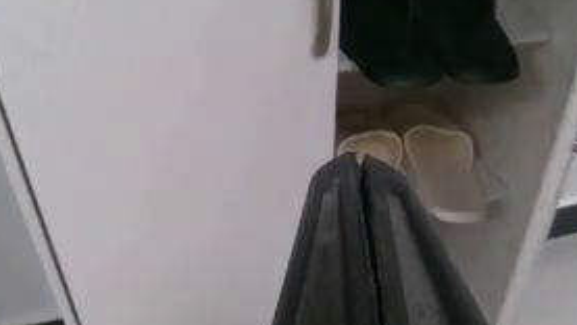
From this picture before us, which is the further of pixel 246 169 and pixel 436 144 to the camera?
pixel 436 144

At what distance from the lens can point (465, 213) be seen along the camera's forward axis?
732 millimetres

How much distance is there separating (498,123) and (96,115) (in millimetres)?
444

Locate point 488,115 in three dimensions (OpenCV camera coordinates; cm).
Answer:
(22.7, -5.2, 76.6)

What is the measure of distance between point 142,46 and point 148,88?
0.099ft

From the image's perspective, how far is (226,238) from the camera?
588 millimetres

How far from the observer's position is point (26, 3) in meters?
0.456

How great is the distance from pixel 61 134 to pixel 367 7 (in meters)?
0.302

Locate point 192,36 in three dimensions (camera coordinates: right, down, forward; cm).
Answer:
(-6.6, -8.6, 47.6)

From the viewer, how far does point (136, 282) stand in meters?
0.600

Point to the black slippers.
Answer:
(430, 15)

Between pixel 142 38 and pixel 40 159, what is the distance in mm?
137

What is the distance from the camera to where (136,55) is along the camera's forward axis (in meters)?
0.475

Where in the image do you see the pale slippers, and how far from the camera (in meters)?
(442, 165), 0.791 meters

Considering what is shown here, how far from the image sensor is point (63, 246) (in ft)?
1.901

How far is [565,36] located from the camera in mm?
611

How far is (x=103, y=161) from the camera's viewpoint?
523mm
